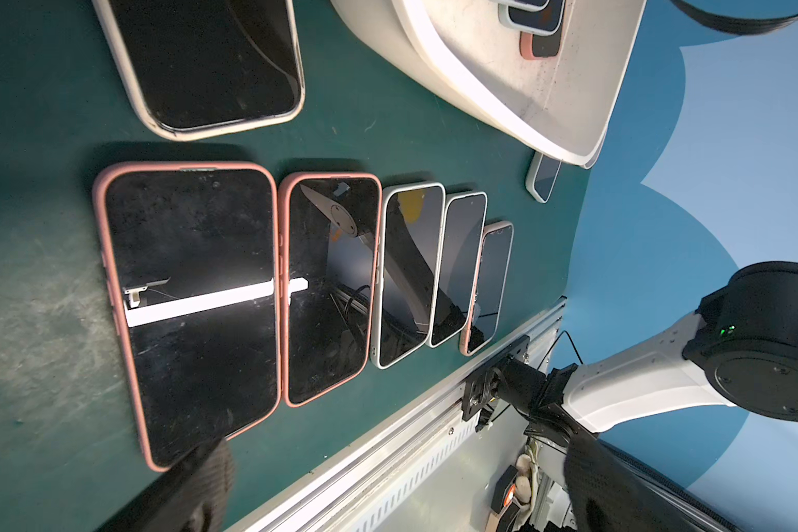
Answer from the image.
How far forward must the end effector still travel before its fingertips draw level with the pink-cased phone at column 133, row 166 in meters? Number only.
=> 0.075
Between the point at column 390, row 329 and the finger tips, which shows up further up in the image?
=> the point at column 390, row 329
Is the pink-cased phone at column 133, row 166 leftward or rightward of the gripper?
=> left
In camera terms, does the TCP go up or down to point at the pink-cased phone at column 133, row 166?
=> up
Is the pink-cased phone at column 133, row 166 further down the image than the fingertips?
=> no
